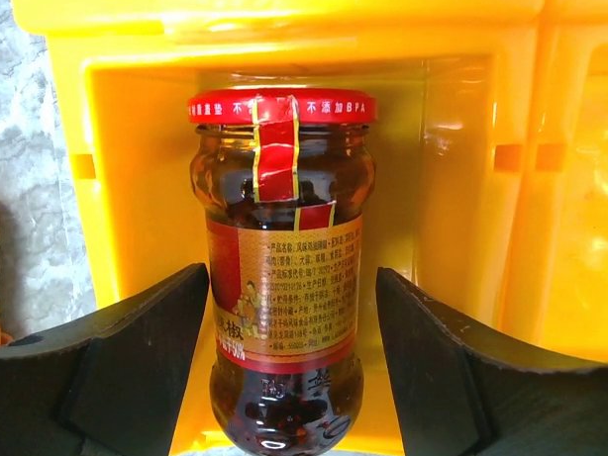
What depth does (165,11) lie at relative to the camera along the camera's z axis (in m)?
0.09

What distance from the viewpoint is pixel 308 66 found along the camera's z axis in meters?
0.10

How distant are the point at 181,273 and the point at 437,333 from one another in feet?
0.28

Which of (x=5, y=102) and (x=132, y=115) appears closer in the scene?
(x=132, y=115)

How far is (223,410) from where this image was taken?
0.457ft

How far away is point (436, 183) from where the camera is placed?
14.8 centimetres

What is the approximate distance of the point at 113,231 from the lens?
11.1cm

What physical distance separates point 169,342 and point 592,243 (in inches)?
7.19

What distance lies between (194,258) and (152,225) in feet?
0.12

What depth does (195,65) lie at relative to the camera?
9.8cm

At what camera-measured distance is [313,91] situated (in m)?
0.10

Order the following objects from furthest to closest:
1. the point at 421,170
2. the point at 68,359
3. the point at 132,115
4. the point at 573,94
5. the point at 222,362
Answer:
the point at 421,170
the point at 222,362
the point at 132,115
the point at 573,94
the point at 68,359

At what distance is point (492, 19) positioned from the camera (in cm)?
8.4

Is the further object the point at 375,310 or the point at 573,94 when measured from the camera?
the point at 375,310

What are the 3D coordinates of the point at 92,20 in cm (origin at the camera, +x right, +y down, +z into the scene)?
(-4.9, -4.9, 9.0)

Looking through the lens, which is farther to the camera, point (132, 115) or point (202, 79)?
point (202, 79)

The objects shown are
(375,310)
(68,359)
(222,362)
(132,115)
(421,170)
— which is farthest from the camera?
(375,310)

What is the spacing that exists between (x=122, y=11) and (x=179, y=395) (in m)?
0.11

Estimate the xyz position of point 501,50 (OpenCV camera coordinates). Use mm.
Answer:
(45, -40, 87)

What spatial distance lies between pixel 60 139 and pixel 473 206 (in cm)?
18.4

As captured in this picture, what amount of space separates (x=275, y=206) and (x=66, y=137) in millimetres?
58

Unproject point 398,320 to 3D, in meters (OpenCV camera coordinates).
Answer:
(0.028, 0.027, 0.114)

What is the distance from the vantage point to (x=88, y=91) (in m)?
0.10
